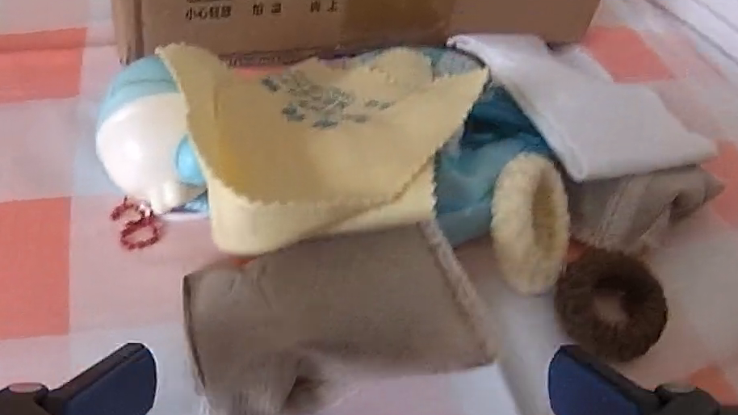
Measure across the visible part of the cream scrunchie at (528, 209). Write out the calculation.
Actual size ≈ 4.8 cm
Edge pixels: (530, 153), (530, 294)
Apparent size = 294 - 153 = 141 px
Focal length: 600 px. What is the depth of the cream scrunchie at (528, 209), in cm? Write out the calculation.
Depth = focal length · actual size / apparent size = 600 · 4.8 / 141 = 20.4 cm
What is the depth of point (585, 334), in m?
0.182
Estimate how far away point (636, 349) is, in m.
0.183
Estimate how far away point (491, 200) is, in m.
0.193
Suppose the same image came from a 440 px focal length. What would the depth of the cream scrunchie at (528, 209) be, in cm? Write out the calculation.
Depth = focal length · actual size / apparent size = 440 · 4.8 / 141 = 15.0 cm
